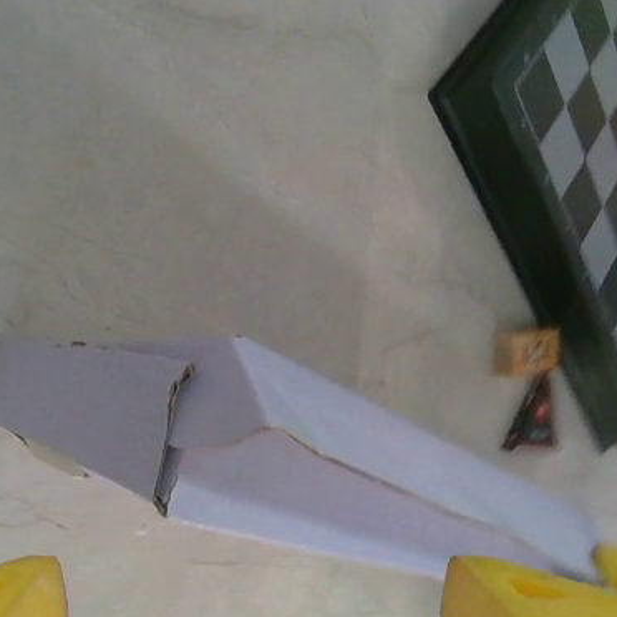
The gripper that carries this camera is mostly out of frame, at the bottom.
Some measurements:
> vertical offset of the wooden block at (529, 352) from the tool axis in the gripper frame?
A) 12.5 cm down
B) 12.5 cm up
A
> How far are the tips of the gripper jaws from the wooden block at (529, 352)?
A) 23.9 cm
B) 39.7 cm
B
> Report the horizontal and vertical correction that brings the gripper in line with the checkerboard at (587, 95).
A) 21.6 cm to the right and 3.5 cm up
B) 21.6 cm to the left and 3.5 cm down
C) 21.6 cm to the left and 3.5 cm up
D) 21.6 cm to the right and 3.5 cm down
A
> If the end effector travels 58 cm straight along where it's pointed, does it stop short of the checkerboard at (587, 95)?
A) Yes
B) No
B
